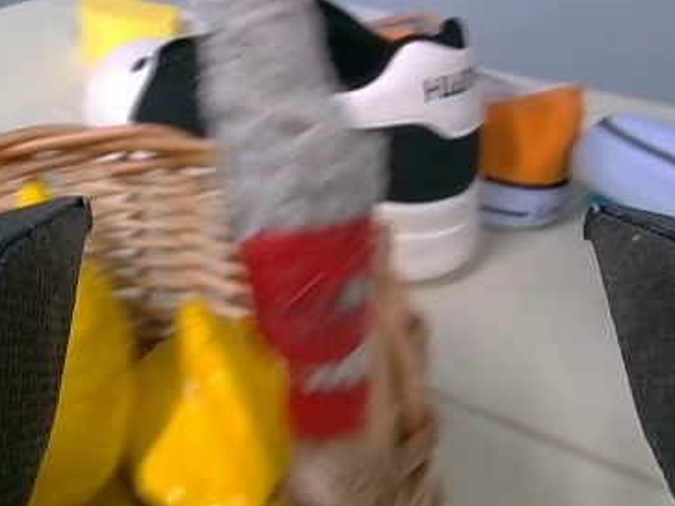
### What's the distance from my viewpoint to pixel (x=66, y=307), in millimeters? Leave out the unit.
92

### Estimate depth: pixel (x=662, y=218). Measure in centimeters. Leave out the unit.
9.6

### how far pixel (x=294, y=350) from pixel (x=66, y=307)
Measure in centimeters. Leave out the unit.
3.1

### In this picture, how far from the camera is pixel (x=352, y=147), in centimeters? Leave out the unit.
9.9

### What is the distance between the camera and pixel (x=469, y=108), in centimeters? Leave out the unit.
33.0

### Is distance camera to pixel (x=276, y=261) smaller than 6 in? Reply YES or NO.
YES

